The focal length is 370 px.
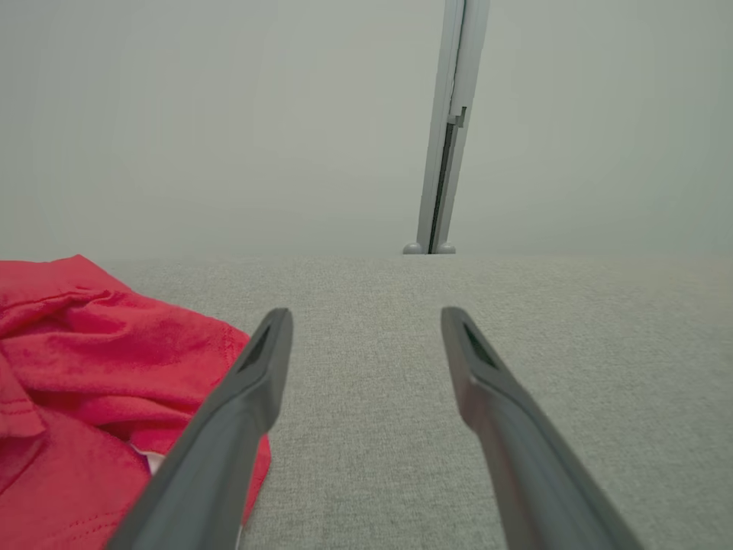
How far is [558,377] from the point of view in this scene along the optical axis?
0.258 meters

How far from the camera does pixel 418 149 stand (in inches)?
27.33

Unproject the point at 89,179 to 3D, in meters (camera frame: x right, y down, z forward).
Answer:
(-0.478, -0.164, 0.651)

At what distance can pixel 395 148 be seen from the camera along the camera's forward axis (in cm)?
69.0

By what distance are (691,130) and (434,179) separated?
527 millimetres

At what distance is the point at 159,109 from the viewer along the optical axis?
0.614 meters

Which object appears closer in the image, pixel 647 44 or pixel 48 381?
pixel 48 381

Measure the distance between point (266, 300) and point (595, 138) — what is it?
0.712 m

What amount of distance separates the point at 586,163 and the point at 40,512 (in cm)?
87.9

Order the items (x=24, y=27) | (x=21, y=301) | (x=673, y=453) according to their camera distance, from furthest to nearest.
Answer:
1. (x=24, y=27)
2. (x=673, y=453)
3. (x=21, y=301)

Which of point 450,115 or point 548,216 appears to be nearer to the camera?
point 450,115

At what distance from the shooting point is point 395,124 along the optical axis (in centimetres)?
67.0

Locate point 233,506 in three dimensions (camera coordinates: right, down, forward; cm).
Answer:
(-2.3, 4.1, 6.4)

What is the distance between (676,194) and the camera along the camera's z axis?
785 mm

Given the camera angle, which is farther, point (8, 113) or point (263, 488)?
point (8, 113)

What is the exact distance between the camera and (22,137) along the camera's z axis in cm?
60.5

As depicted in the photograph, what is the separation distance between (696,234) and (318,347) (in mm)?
996

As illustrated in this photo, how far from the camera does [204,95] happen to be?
24.17 inches

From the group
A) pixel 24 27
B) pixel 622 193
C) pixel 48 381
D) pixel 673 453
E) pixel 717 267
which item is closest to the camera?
pixel 48 381

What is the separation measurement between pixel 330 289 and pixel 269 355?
269mm

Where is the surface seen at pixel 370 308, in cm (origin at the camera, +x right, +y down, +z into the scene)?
(0.4, 3.0, 32.4)

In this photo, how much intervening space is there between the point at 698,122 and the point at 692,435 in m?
0.783

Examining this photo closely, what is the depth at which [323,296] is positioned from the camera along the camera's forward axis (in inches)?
13.47
